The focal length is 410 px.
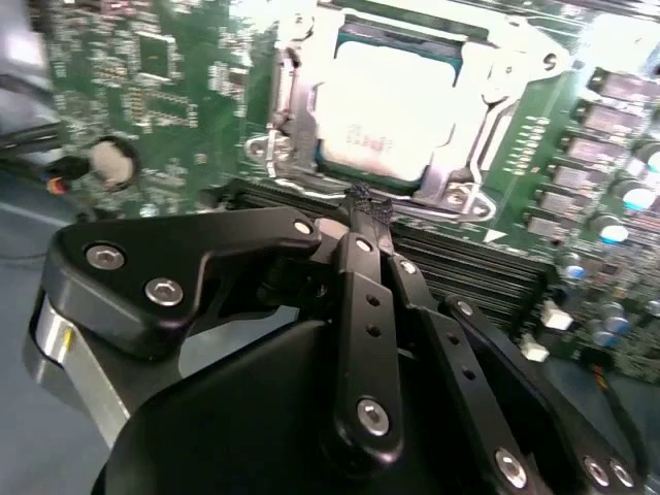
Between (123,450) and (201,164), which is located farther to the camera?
(201,164)

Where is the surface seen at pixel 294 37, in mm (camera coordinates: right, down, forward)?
(-11, -70, 138)

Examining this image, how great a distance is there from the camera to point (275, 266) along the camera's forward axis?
0.106 metres

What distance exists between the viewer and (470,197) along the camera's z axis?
0.155 meters

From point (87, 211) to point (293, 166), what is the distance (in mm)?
116

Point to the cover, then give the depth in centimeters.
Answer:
(502, 93), 13.4 centimeters

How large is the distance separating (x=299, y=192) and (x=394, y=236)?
0.146ft

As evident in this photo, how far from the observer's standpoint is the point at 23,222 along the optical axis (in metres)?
0.204

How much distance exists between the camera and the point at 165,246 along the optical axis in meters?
0.081

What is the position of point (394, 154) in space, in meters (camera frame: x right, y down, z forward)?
(0.024, -0.033, 0.149)

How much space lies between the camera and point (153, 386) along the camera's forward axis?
0.066 metres

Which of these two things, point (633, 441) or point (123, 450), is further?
point (633, 441)

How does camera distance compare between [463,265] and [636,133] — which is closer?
[636,133]

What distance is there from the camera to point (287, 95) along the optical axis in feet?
0.488

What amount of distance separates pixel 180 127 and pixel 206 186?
0.090ft

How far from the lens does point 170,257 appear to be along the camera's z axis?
7.9 centimetres

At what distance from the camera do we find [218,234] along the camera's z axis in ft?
0.304

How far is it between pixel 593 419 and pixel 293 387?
0.158 metres
